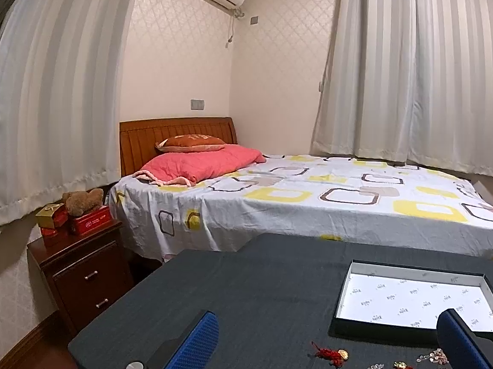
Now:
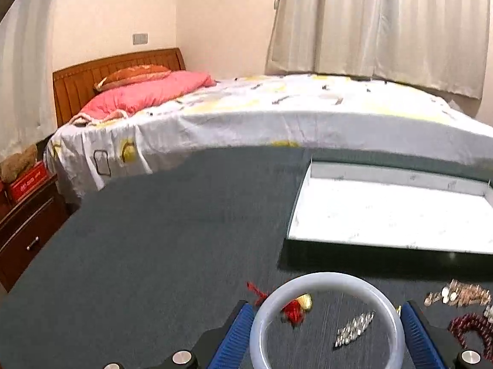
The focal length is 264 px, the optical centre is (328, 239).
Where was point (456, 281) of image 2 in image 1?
[440, 349]
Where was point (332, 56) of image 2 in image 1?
[371, 141]
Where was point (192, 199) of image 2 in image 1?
[265, 281]
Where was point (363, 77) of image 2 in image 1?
[398, 163]
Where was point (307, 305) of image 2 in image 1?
[345, 357]
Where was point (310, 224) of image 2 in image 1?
[349, 308]
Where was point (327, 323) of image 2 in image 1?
[356, 367]
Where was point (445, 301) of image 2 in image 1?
[431, 360]
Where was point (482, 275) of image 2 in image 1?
hidden
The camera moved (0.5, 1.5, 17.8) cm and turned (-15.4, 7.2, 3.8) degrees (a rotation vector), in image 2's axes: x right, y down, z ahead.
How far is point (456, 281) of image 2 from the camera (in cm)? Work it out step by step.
Same point in image 1: (440, 349)
Lens distortion: too large to triangulate
Depth ≈ 26.4 cm
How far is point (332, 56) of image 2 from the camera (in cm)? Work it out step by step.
Same point in image 1: (371, 141)
Lens distortion: too large to triangulate
Depth ≈ 157.5 cm
